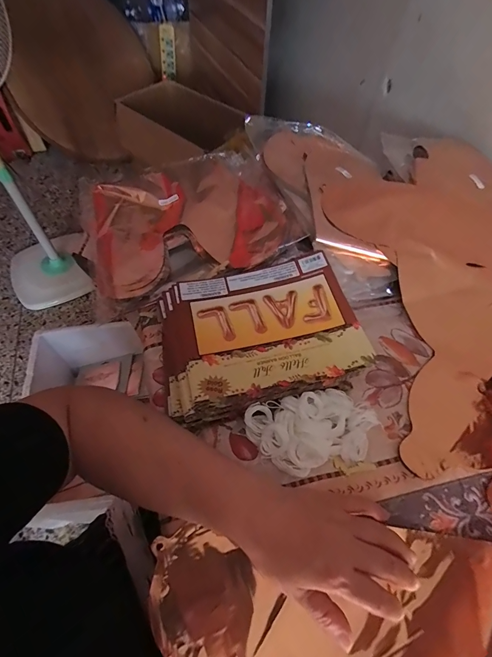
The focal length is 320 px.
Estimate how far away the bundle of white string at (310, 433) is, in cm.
33.3
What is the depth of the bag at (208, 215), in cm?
48.4
